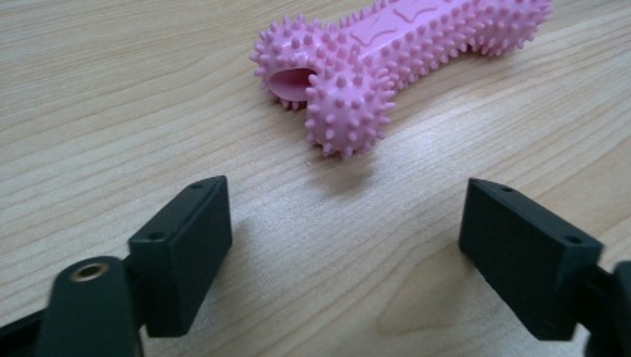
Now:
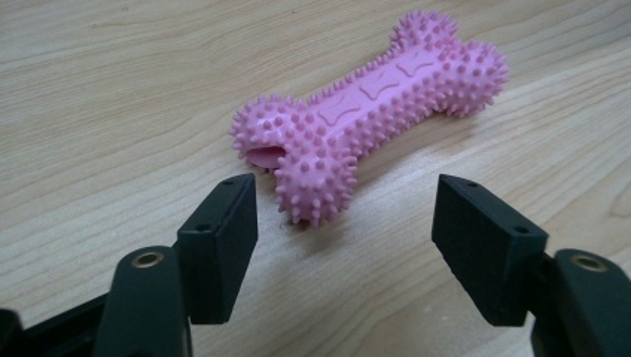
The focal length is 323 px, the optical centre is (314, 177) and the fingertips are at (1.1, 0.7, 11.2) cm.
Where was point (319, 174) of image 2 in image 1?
[356, 91]
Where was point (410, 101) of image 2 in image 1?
[449, 26]
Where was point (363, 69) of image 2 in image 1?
out of view
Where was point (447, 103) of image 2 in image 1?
[484, 37]
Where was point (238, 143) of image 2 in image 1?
[262, 67]
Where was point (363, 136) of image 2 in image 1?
[400, 59]
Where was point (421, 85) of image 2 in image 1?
[461, 10]
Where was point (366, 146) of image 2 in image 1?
[403, 72]
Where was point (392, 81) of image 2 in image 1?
[429, 4]
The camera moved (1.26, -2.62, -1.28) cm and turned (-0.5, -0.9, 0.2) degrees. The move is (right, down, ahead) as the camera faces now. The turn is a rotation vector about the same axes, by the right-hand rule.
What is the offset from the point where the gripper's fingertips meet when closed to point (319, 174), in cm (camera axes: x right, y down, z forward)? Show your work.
In image 1: (356, 91)
Lens distortion: small
Without the rotation = (356, 91) rotated by (0.5, 0.9, -0.2) degrees = (361, 88)
Shift in y = 88 − 174 = -86 px
Pixels from centre = 88 − 177 = -89 px
Depth = (focal length × move down − pixels from centre × move ahead) ÷ shift = (323 × (-2.62) − (-89) × (-1.28)) ÷ (-86) = (-846.26 − 113.92) ÷ (-86) = -960.18 ÷ (-86) = 11.2 cm
Right of the camera = (x − centre x) × depth ÷ focal length = (319 − 314) × 11.2 ÷ 323 = 0.2 cm
Down from the camera = (y − centre y) × depth ÷ focal length = (174 − 177) × 11.2 ÷ 323 = -0.1 cm
Offset = (right, down, depth) − fingertips = (0.2, -0.1, 11.2) − (1.1, 0.7, 11.2) = (-0.9, -0.8, 0.0) cm
Between the fingers? yes
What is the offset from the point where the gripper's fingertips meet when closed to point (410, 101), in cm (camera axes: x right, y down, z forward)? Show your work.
In image 1: (449, 26)
Lens distortion: small
Without the rotation = (449, 26) rotated by (0.5, 0.9, -0.2) degrees = (455, 21)
Shift in y = 21 − 101 = -80 px
Pixels from centre = 21 − 177 = -156 px
Depth = (focal length × move down − pixels from centre × move ahead) ÷ shift = (323 × (-2.62) − (-156) × (-1.28)) ÷ (-80) = (-846.26 − 199.68) ÷ (-80) = -1045.94 ÷ (-80) = 13.1 cm
Right of the camera = (x − centre x) × depth ÷ focal length = (410 − 314) × 13.1 ÷ 323 = 3.9 cm
Down from the camera = (y − centre y) × depth ÷ focal length = (101 − 177) × 13.1 ÷ 323 = -3.1 cm
Offset = (right, down, depth) − fingertips = (3.9, -3.1, 13.1) − (1.1, 0.7, 11.2) = (2.8, -3.8, 1.9) cm
Between the fingers? no
